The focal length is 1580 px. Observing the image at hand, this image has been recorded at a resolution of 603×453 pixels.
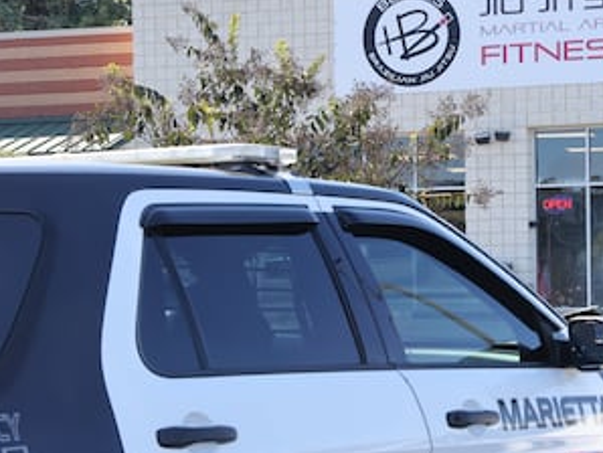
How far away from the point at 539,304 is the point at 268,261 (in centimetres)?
115

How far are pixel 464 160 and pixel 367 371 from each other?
22.4 m

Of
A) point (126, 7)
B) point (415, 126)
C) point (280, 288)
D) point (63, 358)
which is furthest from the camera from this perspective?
point (126, 7)

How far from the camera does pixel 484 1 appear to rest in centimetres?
2585

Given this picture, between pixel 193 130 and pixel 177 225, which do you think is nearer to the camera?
pixel 177 225

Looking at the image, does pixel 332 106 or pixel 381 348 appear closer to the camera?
pixel 381 348

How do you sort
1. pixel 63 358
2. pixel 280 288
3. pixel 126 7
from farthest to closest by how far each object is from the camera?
pixel 126 7 → pixel 280 288 → pixel 63 358

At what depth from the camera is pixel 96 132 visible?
56.8 ft

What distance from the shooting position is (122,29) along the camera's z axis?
29511 mm

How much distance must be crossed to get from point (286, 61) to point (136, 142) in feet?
25.8

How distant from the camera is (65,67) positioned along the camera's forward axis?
2963 centimetres

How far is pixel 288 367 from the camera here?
13.4ft

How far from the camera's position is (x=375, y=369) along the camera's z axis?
4306 millimetres

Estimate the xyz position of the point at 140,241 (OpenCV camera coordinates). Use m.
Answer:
(-0.39, 0.04, 3.90)

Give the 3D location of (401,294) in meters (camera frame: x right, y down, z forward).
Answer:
(0.30, 0.20, 4.67)

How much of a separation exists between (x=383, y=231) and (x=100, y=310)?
4.01ft

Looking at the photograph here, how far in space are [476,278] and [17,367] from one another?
1.91 meters

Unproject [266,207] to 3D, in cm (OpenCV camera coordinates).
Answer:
(-10, -5, 430)

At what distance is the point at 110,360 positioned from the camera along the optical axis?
364 centimetres

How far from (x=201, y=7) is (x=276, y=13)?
1.36m

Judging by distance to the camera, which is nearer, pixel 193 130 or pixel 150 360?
pixel 150 360

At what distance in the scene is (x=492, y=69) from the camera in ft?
84.7

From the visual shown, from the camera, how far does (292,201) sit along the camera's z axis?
438 cm
